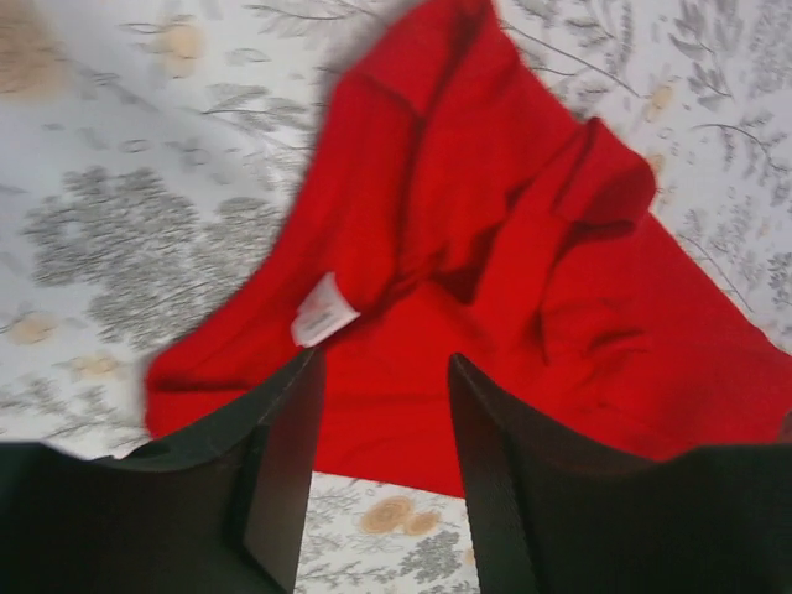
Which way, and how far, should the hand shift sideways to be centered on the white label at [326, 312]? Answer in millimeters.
left 23 millimeters
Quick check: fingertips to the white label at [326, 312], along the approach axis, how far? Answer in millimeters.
41 millimeters
